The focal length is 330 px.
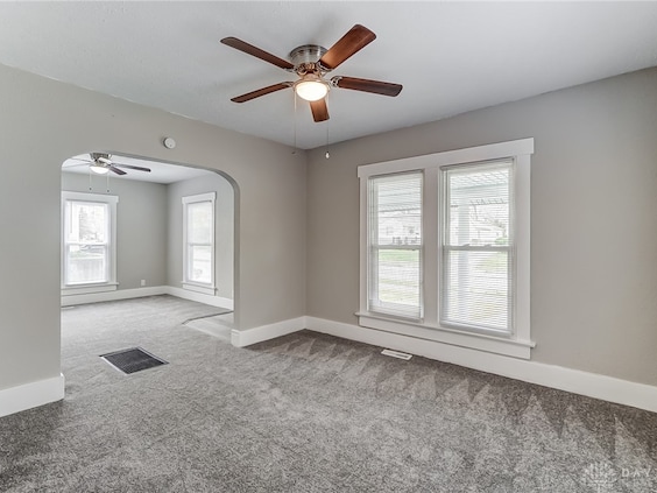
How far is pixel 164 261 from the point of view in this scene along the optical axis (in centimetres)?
773

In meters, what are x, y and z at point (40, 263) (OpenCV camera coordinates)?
(-2.21, 0.14, 2.63)

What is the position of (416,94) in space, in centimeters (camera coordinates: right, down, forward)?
(77, -132, 289)

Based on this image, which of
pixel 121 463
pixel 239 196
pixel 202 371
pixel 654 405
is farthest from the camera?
pixel 239 196

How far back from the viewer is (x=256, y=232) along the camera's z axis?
4.16 m

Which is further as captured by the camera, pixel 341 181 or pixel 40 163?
pixel 341 181

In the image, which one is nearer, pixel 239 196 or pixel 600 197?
pixel 600 197

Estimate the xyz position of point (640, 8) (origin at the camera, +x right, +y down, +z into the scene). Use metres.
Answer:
(1.71, -1.30, 1.78)

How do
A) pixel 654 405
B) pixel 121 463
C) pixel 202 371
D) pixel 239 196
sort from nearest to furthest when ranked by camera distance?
pixel 121 463 < pixel 654 405 < pixel 202 371 < pixel 239 196

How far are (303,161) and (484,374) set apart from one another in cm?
342

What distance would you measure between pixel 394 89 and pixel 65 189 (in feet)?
21.8

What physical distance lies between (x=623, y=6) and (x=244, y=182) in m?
3.49

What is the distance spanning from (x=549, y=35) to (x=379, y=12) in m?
1.10

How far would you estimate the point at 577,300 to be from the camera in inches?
106

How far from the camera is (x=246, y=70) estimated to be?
2.52m

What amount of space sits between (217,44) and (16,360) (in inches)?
106

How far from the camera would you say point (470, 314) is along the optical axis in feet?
10.7

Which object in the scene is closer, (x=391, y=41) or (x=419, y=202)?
(x=391, y=41)

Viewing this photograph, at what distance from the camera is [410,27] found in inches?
78.4

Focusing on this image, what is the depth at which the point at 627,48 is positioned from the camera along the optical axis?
214 centimetres

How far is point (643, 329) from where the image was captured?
2.42m

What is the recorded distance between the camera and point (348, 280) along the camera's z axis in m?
4.25

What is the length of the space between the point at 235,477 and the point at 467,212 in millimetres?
2853
